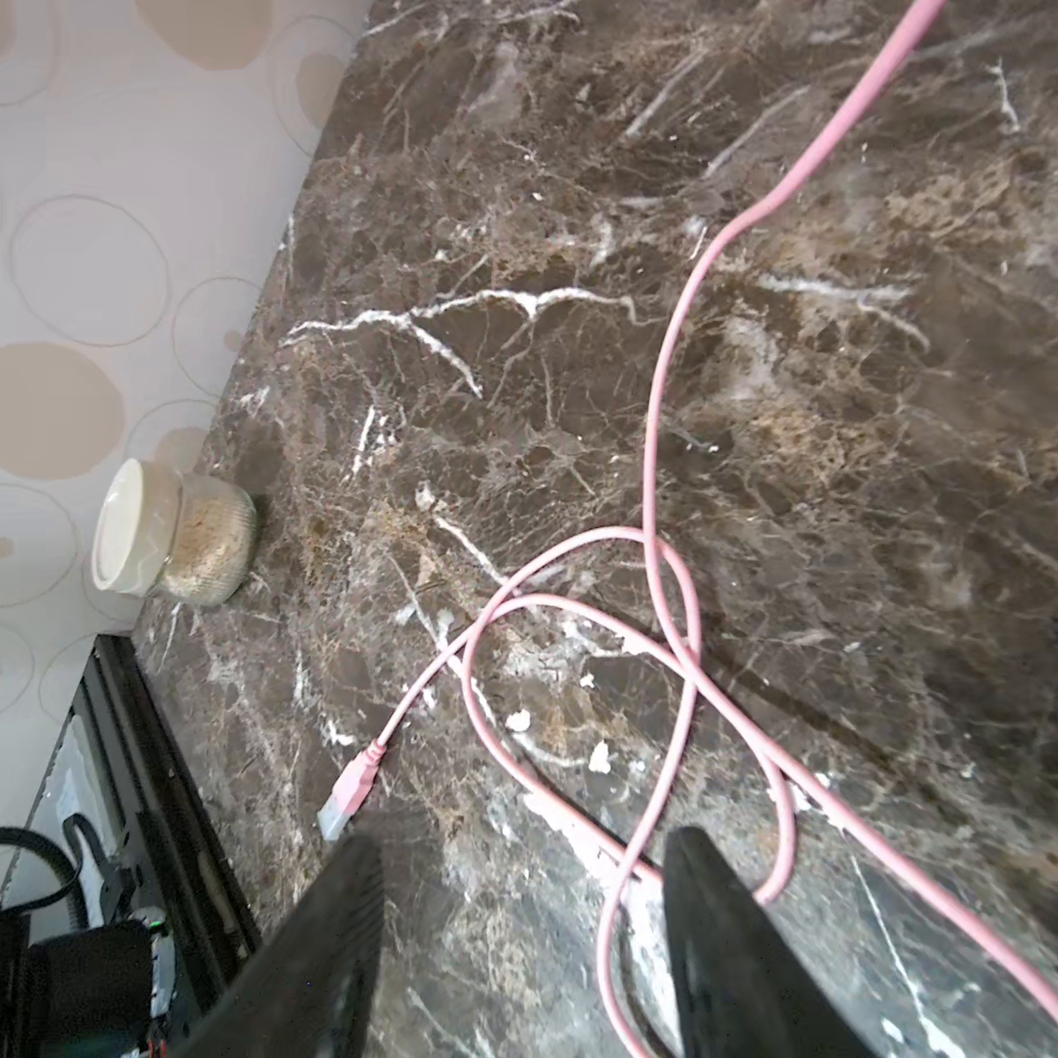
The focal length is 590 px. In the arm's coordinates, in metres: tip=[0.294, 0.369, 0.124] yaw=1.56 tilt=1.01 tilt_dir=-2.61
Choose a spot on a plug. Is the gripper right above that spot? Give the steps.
Plug: at (347, 805)
Going straight down, the gripper lands at: (757, 806)
Offset right in the picture ≈ -0.193 m
Offset up in the picture ≈ -0.008 m
Picture right, in the arm's axes = (cos(yaw), sin(yaw)) = (cos(1.56), sin(1.56)) = (0.011, 1.000)
Picture up, in the arm's axes = (-sin(yaw), cos(yaw)) = (-1.000, 0.011)
Move = offset right × picture right + offset up × picture up = -0.193 × (0.011, 1.000) + (-0.008) × (-1.000, 0.011) = (0.006, -0.193) m
Target = tip + move = (0.294, 0.369) + (0.006, -0.193) = (0.300, 0.176) m
Length of the move = √(0.006² + (-0.193)²) = 0.193 m
Lined up (within 0.02 m)? 0.193 ≥ 0.02, so no
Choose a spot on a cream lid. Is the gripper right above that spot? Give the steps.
Cream lid: at (138, 526)
Going straight down, the gripper lands at: (757, 806)
Offset right in the picture ≈ -0.311 m
Offset up in the picture ≈ 0.131 m
Picture right, in the arm's axes = (cos(yaw), sin(yaw)) = (cos(1.56), sin(1.56)) = (0.011, 1.000)
Picture up, in the arm's axes = (-sin(yaw), cos(yaw)) = (-1.000, 0.011)
Move = offset right × picture right + offset up × picture up = -0.311 × (0.011, 1.000) + 0.131 × (-1.000, 0.011) = (-0.134, -0.310) m
Target = tip + move = (0.294, 0.369) + (-0.134, -0.310) = (0.160, 0.059) m
Length of the move = √((-0.134)² + (-0.310)²) = 0.338 m
Lined up (within 0.02 m)? 0.338 ≥ 0.02, so no
